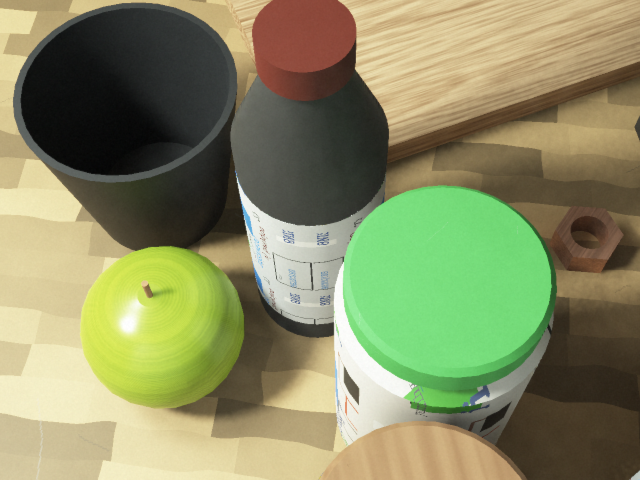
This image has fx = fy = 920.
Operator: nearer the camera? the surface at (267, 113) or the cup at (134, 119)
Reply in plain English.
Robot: Of the surface at (267, 113) and the cup at (134, 119), the lower depth value goes to the surface at (267, 113).
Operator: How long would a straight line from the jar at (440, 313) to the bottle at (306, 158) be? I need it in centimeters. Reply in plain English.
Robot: Between the jar at (440, 313) and the bottle at (306, 158), the distance is 6.5 centimetres.
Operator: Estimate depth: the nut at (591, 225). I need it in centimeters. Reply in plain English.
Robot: Seen from the camera, the nut at (591, 225) lies at a depth of 41.1 centimetres.
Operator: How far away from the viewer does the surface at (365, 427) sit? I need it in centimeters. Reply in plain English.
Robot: The distance between the lens and the surface at (365, 427) is 31.6 centimetres.
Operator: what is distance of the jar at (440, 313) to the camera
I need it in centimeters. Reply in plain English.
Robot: From where the picture was taken, the jar at (440, 313) is about 25.9 centimetres away.
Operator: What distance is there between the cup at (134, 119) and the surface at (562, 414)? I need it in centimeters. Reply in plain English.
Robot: The straight-line distance between the cup at (134, 119) and the surface at (562, 414) is 23.1 centimetres.
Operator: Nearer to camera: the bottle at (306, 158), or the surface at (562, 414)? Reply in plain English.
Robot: Between the surface at (562, 414) and the bottle at (306, 158), the nearer to the camera turns out to be the bottle at (306, 158).
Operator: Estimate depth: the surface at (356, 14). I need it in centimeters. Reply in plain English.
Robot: The scene depth at the surface at (356, 14) is 46.3 centimetres.
